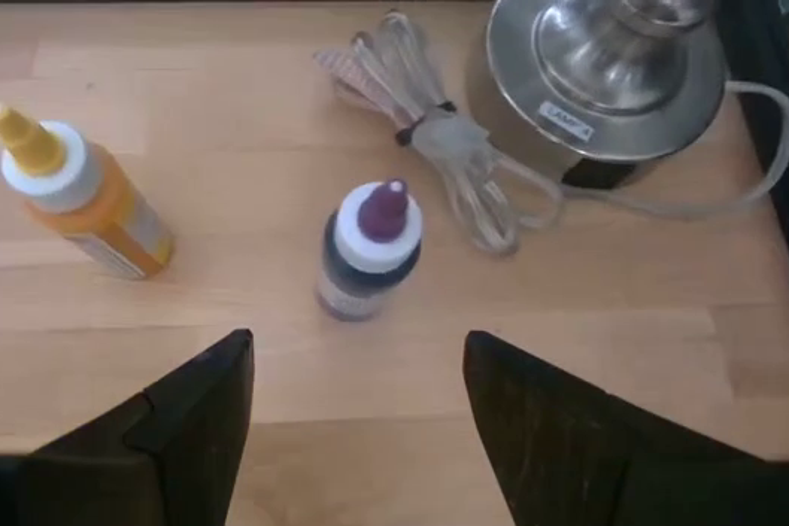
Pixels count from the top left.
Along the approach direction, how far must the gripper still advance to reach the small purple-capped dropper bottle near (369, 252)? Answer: 4.7 centimeters.
